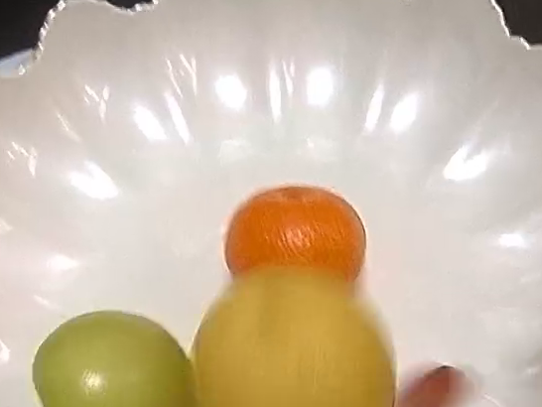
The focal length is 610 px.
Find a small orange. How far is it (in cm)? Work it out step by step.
Position in the image: (306, 226)
Edges: (228, 228), (364, 235)
Span in the image = sqrt((364 - 228)^2 + (235 - 228)^2) = 136 px
Physical span: about 4.4 cm
Depth = focal length * physical span / span in the image = 610 * 4.4 / 136 = 19.7 cm
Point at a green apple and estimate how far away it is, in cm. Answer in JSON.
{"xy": [112, 378], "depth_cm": 15.5}
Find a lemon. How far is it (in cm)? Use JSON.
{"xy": [294, 378], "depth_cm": 14.7}
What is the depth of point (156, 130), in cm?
25.5
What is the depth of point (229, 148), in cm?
26.2
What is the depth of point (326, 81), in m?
0.263
